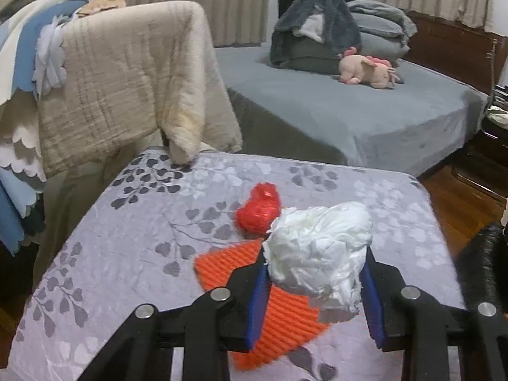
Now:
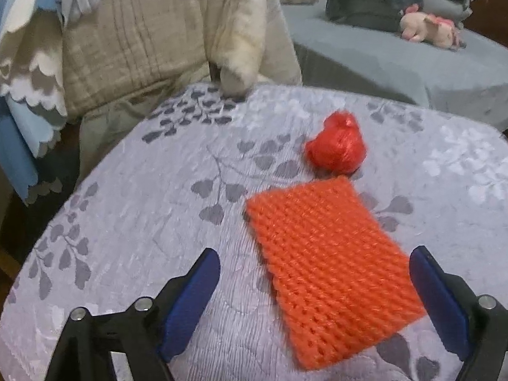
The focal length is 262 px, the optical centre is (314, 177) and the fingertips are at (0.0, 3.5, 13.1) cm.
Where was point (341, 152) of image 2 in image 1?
[260, 220]
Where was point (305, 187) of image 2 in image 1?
[234, 247]
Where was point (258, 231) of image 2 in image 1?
[204, 282]
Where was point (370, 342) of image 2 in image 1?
[280, 352]
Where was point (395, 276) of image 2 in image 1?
[297, 309]
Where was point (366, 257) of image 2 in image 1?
[277, 297]
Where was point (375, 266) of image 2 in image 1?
[283, 303]
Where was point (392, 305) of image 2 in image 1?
[294, 328]
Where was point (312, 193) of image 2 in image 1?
[239, 252]
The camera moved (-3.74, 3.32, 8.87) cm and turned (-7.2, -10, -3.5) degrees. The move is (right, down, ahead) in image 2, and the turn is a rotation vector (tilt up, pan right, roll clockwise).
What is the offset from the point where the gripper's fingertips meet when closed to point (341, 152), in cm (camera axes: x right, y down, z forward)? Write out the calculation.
Same point in image 1: (260, 220)
Lens distortion: small
With the camera's turn undone = (260, 220) rotated by (7.2, 10, 3.5) degrees = (305, 184)
Shift in x = 305 - 341 = -36 px
Pixels from centre = 305 - 314 = -9 px
Depth = (focal length × move right - pixels from centre × move ahead) / shift = (262 × (-3.74) - (-9) × 8.87) / (-36) = (-979.88 - (-79.83)) / (-36) = -900.05 / (-36) = 25.0 cm
Right of the camera = (x - centre x) × depth / focal length = (341 - 314) × 25.0 / 262 = 2.6 cm
Down from the camera = (y - centre y) × depth / focal length = (152 - 177) × 25.0 / 262 = -2.4 cm
From the fingertips = (right, down, depth) - fingertips = (2.6, -2.4, 25.0) - (0.0, 3.5, 13.1) = (2.6, -5.9, 11.9) cm
Between the fingers? no
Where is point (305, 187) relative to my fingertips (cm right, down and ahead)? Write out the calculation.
Same point in image 1: (234, 247)
Lens distortion: too large to triangulate
Depth ≈ 22.2 cm
Right of the camera = (x - centre x) × depth / focal length = (305 - 314) × 22.2 / 262 = -0.8 cm
Down from the camera = (y - centre y) × depth / focal length = (187 - 177) × 22.2 / 262 = 0.8 cm
From the fingertips = (right, down, depth) - fingertips = (-0.8, 0.8, 22.2) - (0.0, 3.5, 13.1) = (-0.8, -2.7, 9.1) cm
Between the fingers? no
